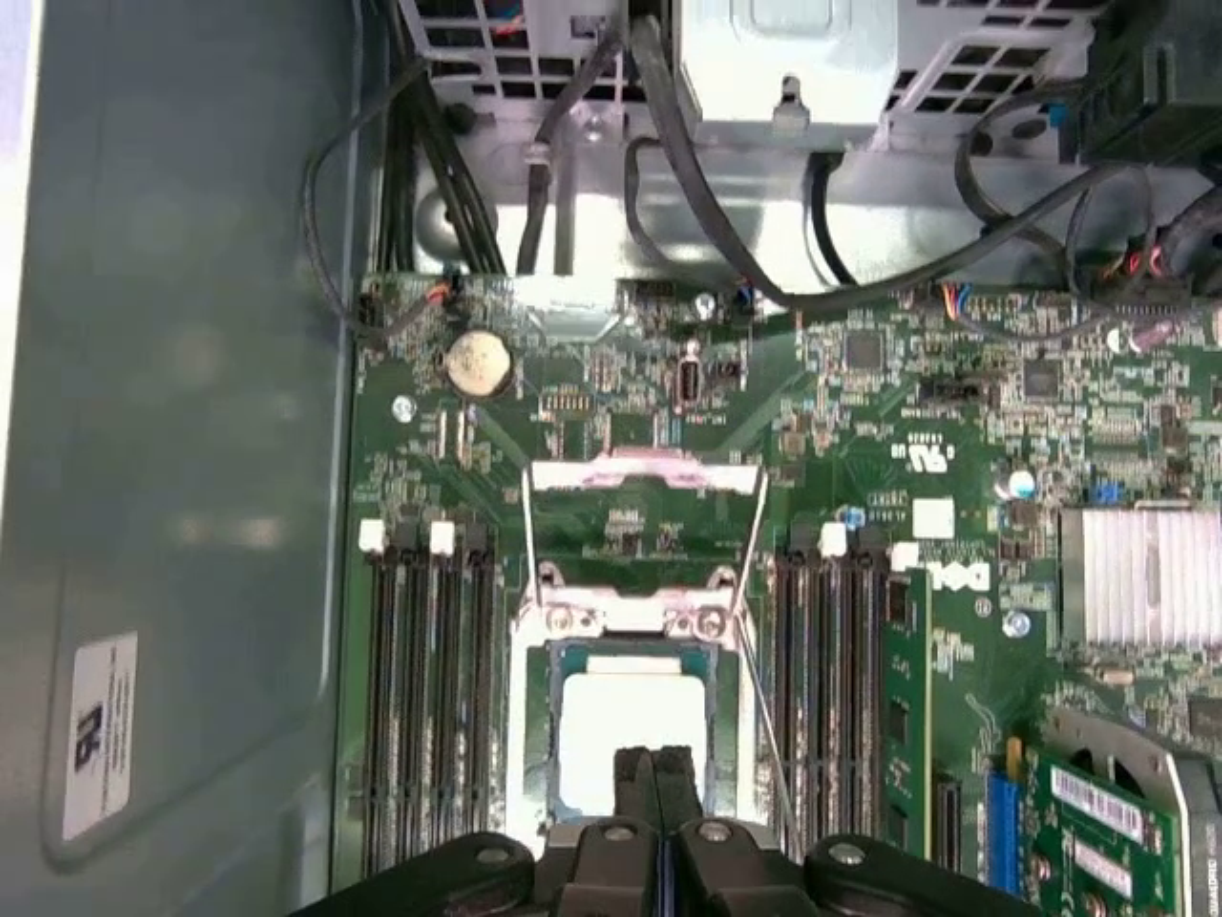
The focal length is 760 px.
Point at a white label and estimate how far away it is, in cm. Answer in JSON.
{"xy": [104, 669], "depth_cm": 12.4}
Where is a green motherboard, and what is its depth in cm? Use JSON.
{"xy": [642, 497], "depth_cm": 24.0}
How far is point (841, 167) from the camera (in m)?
0.262
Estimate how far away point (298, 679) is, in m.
0.209
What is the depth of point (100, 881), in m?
0.125
